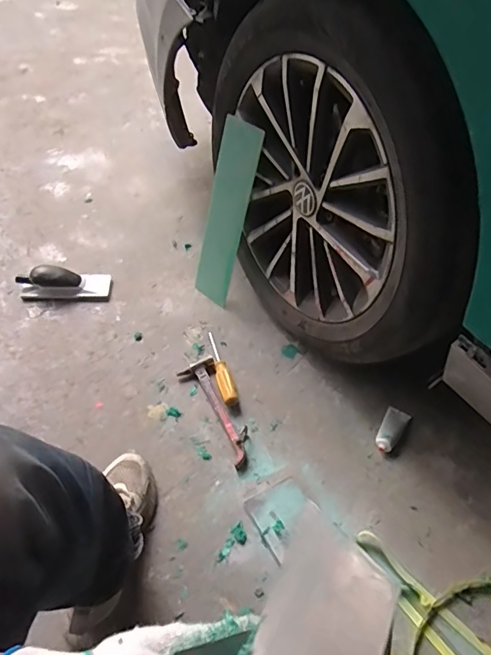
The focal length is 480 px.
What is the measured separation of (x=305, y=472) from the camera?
0.842 metres

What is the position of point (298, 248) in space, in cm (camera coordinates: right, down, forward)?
(10.2, -15.2, 91.7)

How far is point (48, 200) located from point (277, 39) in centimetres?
83.3

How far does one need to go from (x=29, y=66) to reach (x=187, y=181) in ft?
3.231

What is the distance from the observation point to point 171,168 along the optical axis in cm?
139.7

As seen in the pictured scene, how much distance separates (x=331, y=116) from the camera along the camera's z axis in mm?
729

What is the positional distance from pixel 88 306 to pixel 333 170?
623mm

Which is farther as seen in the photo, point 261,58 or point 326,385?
point 326,385

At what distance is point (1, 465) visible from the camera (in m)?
0.327

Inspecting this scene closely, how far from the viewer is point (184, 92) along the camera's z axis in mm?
1465

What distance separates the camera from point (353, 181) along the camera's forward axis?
0.729 meters

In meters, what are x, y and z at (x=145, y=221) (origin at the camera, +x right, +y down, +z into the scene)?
(-0.266, -0.282, 1.276)

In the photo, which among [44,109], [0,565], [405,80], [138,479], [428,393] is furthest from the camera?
[44,109]

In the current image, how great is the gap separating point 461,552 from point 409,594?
11.9 cm

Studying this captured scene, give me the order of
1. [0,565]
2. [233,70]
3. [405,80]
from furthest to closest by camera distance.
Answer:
[233,70] > [405,80] > [0,565]

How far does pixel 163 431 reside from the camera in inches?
34.84

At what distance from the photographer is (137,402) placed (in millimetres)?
926

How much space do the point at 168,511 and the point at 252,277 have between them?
0.520 meters

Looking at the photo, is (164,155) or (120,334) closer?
(120,334)

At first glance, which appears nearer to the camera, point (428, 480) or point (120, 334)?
point (428, 480)

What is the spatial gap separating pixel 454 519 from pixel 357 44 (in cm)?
73.4

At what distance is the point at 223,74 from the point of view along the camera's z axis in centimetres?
88.7

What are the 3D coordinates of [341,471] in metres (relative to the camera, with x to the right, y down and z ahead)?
(0.170, 0.254, 0.847)
